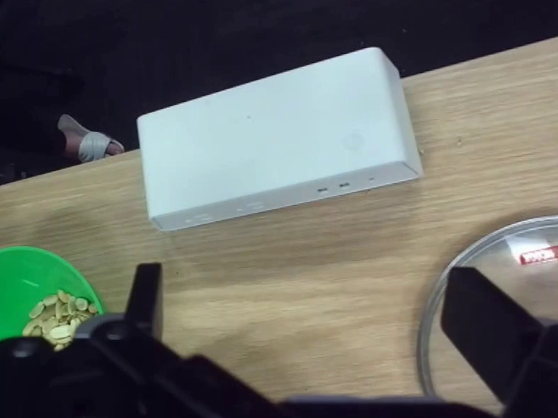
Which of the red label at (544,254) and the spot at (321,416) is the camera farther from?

the red label at (544,254)

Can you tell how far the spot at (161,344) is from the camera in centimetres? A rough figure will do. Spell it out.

eleven centimetres

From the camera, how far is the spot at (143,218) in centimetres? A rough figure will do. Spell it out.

forty centimetres

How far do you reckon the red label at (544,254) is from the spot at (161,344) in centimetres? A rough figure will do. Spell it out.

twenty-nine centimetres

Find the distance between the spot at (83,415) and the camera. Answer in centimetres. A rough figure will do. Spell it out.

eleven centimetres

